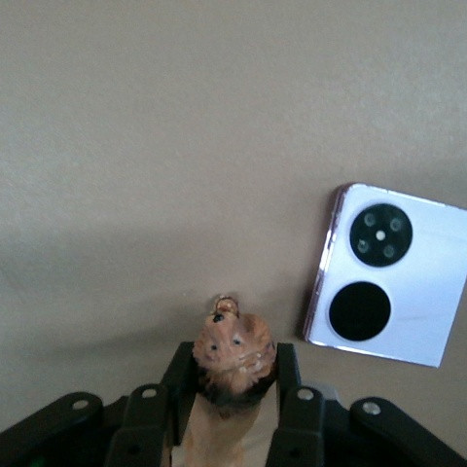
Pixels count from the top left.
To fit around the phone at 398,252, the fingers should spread 74 mm.
